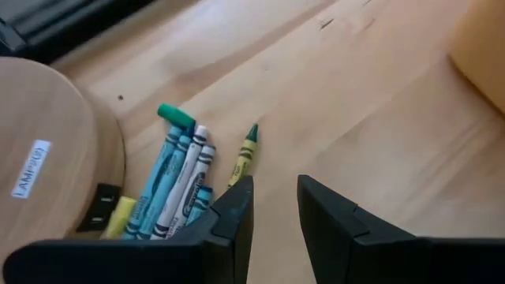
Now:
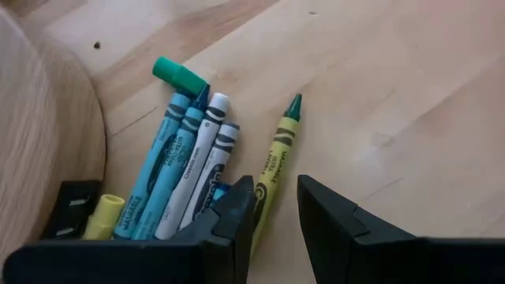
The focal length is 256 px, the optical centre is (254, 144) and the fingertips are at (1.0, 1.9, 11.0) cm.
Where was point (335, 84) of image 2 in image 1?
[282, 116]
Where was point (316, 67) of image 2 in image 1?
[268, 105]
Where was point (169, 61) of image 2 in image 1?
[168, 106]
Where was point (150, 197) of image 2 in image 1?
[154, 196]
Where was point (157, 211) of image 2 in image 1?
[158, 205]
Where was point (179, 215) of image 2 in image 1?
[174, 208]
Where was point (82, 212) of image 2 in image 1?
[108, 208]
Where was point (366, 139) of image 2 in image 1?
[304, 153]
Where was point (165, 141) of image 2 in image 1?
[165, 158]
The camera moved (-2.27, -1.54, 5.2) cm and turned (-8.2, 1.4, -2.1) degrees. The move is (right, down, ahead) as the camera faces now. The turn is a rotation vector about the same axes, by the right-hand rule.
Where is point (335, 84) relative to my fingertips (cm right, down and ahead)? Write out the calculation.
Same point in image 1: (282, 116)
Lens distortion: small
Without the rotation = (282, 116) rotated by (8.2, -1.4, 2.1) degrees = (278, 79)
Parallax in x = 278 − 335 = -57 px
Pixels from centre = 278 − 254 = 24 px
Depth = (focal length × move right − pixels from centre × move ahead) / parallax = (256 × (-2.27) − 24 × 5.2) / (-57) = (-581.12 − 124.8) / (-57) = -705.92 / (-57) = 12.4 cm
Right of the camera = (x − centre x) × depth / focal length = (335 − 254) × 12.4 / 256 = 3.9 cm
Down from the camera = (y − centre y) × depth / focal length = (84 − 144) × 12.4 / 256 = -2.9 cm
Offset = (right, down, depth) − fingertips = (3.9, -2.9, 12.4) − (1.0, 1.9, 11.0) = (2.9, -4.8, 1.4) cm
Is that point where the fingertips would close? no
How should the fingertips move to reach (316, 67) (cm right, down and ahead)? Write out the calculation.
Same point in image 1: (268, 105)
Lens distortion: small
Without the rotation = (268, 105) rotated by (8.2, -1.4, 2.1) degrees = (264, 67)
Parallax in x = 264 − 316 = -52 px
Pixels from centre = 264 − 254 = 10 px
Depth = (focal length × move right − pixels from centre × move ahead) / parallax = (256 × (-2.27) − 10 × 5.2) / (-52) = (-581.12 − 52) / (-52) = -633.12 / (-52) = 12.2 cm
Right of the camera = (x − centre x) × depth / focal length = (316 − 254) × 12.2 / 256 = 3.0 cm
Down from the camera = (y − centre y) × depth / focal length = (67 − 144) × 12.2 / 256 = -3.7 cm
Offset = (right, down, depth) − fingertips = (3.0, -3.7, 12.2) − (1.0, 1.9, 11.0) = (2.0, -5.6, 1.2) cm
Is that point where the fingertips would close? no
